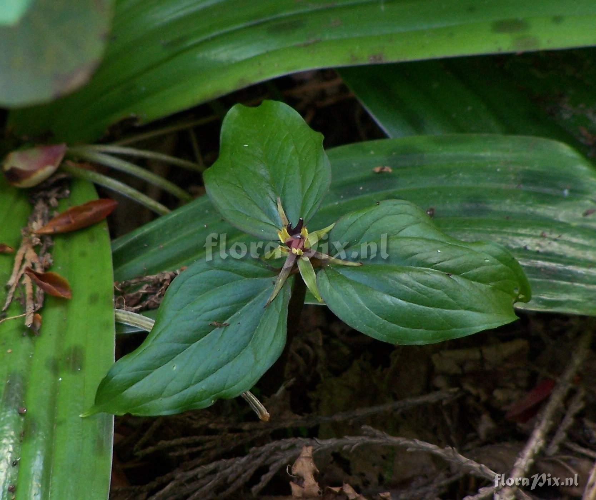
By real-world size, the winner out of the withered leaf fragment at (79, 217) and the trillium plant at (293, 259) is the trillium plant.
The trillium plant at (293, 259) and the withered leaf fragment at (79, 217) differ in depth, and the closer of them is the trillium plant.
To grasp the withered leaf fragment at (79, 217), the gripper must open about 0.9 centimeters.
